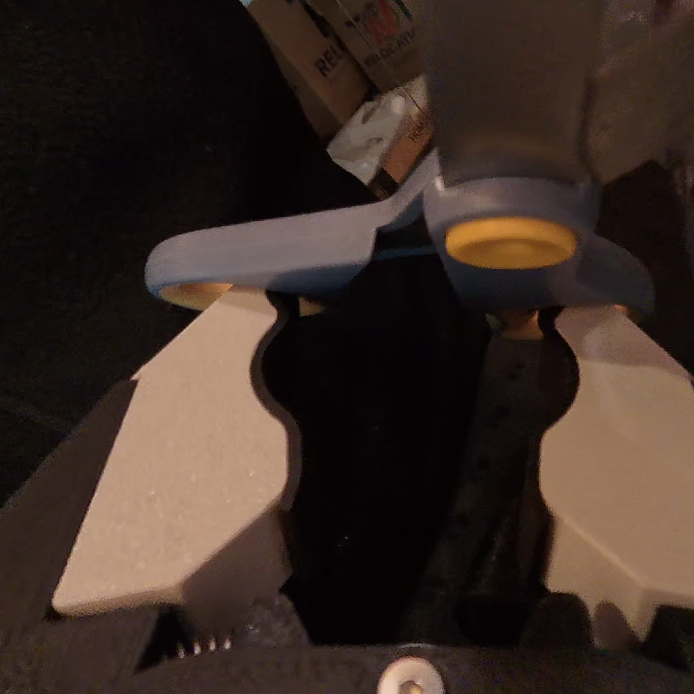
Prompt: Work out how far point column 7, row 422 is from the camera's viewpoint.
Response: Approximately 15.8 cm

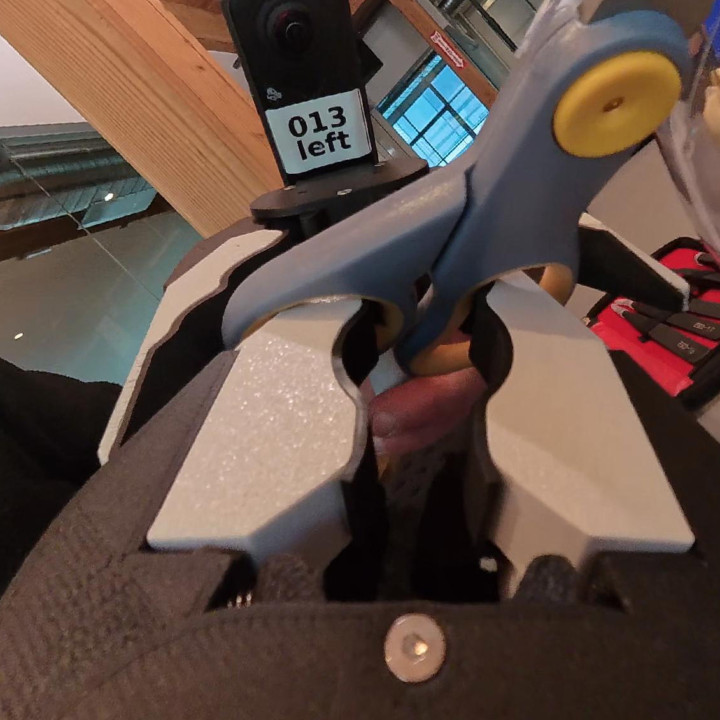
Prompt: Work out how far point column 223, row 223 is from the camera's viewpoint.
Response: Approximately 85.9 cm

